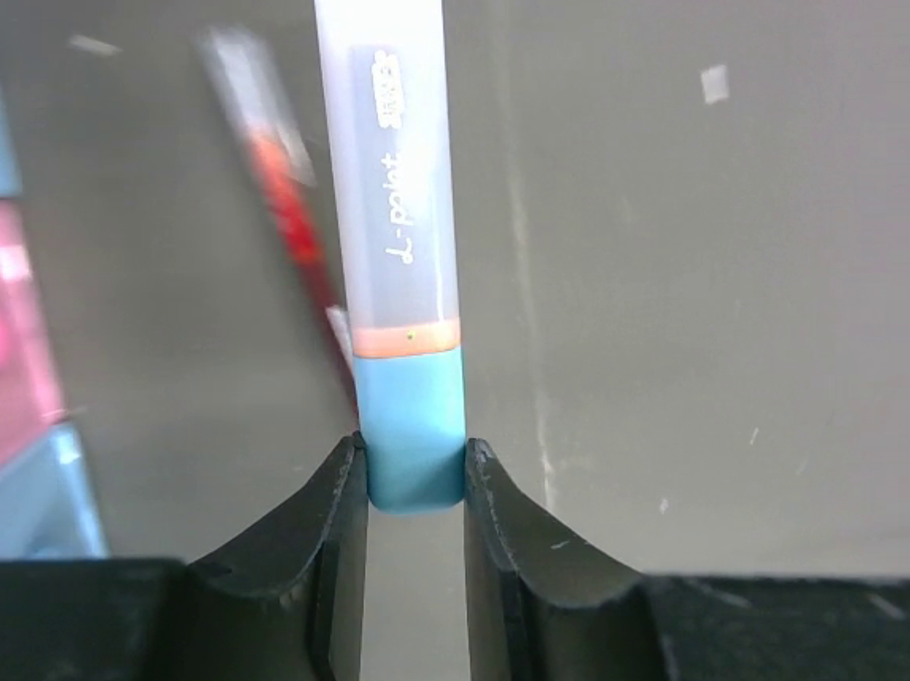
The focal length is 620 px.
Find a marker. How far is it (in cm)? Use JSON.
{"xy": [380, 40], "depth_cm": 11.0}
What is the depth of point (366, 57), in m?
0.111
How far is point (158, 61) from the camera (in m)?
0.184
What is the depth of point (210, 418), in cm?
21.3
